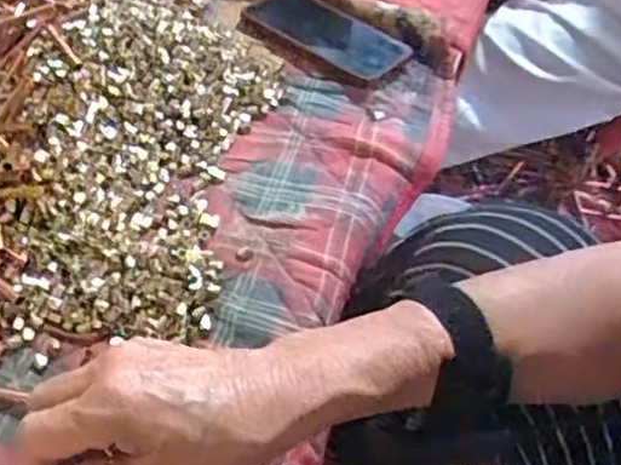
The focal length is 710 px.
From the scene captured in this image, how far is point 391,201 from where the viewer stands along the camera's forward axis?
1.855ft

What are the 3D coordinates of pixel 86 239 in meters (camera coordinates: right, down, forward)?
(-0.155, 0.005, 0.477)

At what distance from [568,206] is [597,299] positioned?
918mm

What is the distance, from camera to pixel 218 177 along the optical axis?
54.3cm

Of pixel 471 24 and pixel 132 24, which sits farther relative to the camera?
pixel 471 24

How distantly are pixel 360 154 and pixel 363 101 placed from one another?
7.7cm

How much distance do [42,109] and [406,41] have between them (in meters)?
0.34

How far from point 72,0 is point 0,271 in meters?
0.28

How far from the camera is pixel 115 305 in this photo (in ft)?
1.49

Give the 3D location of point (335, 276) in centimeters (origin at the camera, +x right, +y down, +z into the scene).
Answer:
(1.7, 3.0, 49.8)

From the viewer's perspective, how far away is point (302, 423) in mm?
308

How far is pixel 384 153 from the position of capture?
0.57 metres

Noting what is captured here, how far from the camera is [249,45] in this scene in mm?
651

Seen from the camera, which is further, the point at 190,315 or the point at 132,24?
the point at 132,24

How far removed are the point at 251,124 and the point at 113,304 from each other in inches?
8.04

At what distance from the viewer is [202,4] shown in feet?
2.25

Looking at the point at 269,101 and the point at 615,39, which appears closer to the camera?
the point at 269,101

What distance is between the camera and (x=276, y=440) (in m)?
0.30

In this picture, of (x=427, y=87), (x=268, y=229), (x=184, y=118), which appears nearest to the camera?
(x=268, y=229)

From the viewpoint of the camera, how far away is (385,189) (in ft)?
1.84

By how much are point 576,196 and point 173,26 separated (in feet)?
2.76

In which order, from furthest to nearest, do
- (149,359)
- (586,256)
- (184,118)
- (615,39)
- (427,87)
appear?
(615,39)
(427,87)
(184,118)
(586,256)
(149,359)

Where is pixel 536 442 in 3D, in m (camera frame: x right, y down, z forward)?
(0.128, 0.120, 0.429)
